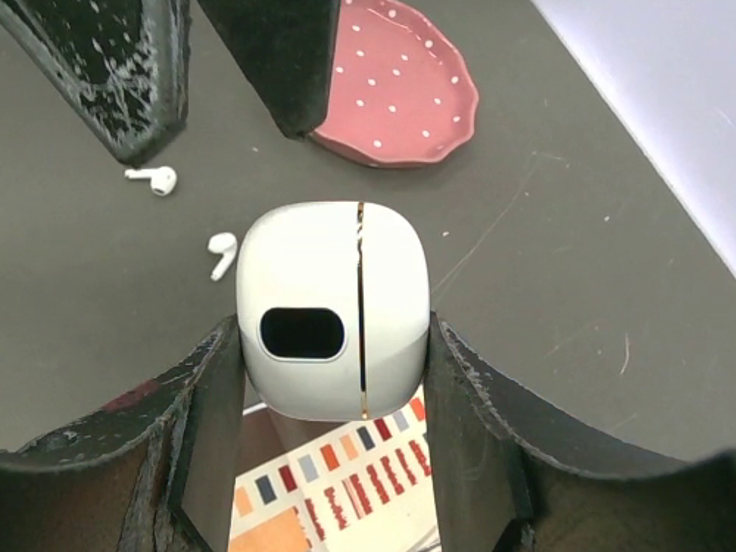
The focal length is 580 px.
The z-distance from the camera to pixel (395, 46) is 516 millimeters.
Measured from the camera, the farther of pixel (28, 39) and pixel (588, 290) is pixel (588, 290).
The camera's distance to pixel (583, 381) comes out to 450 millimeters.
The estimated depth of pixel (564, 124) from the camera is 586 millimeters.
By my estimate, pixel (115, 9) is 87 millimeters from the camera.
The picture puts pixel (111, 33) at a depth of 89 millimeters.
